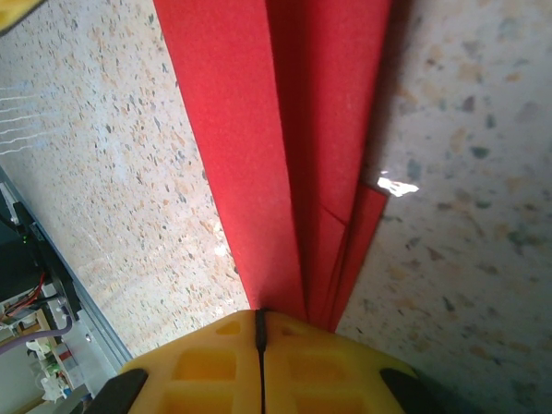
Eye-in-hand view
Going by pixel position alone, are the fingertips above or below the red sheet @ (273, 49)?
In the photo, the fingertips are below the red sheet @ (273, 49).
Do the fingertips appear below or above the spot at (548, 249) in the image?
In the image, the fingertips are below the spot at (548, 249).
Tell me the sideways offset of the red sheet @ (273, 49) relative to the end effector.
Best guess: 0.1 cm right.
